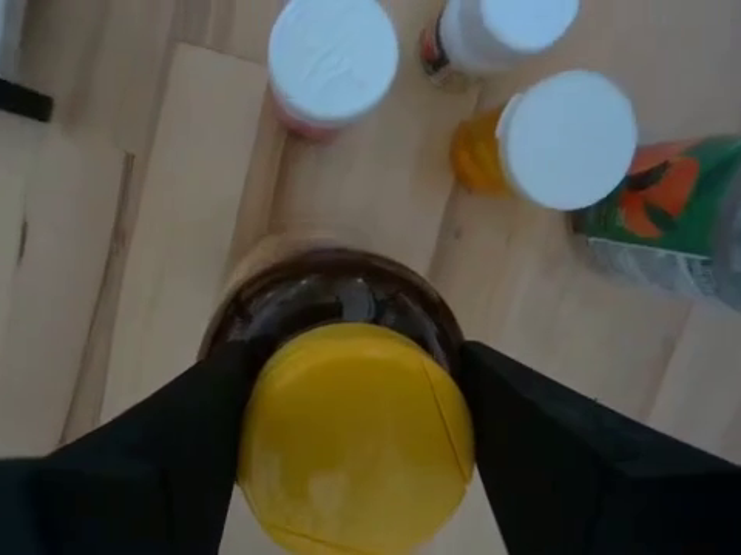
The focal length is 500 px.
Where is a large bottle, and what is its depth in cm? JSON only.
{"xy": [692, 232], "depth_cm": 16.8}
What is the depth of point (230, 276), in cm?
23.0
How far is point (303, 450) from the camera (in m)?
0.087
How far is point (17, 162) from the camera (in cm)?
21.1
